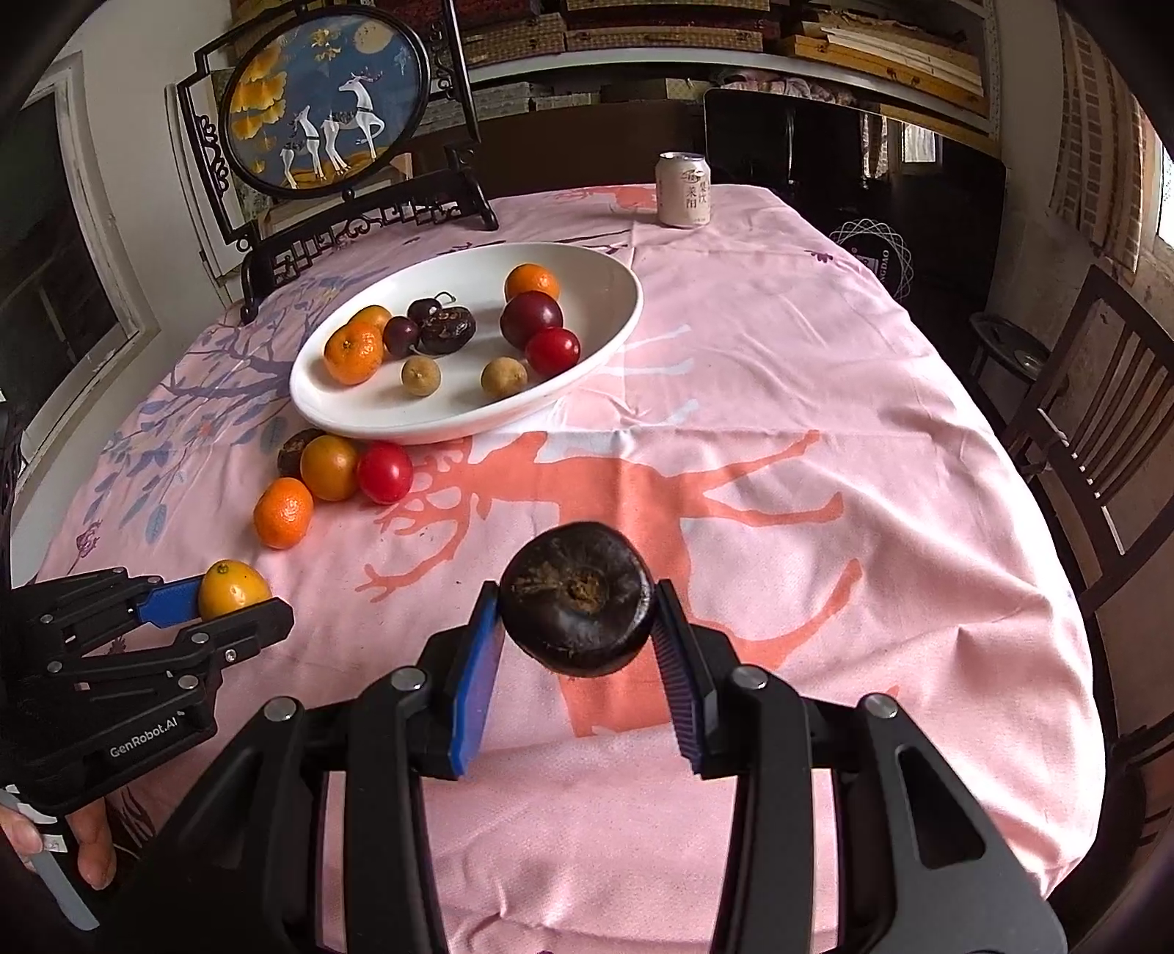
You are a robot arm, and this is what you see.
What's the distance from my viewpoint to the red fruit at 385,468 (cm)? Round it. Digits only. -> 21
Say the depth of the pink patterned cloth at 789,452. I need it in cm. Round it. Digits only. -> 21
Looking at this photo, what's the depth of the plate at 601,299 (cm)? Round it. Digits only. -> 31
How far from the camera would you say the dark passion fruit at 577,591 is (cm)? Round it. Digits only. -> 11
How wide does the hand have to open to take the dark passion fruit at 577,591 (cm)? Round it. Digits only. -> 4
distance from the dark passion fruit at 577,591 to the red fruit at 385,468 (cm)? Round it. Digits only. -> 14
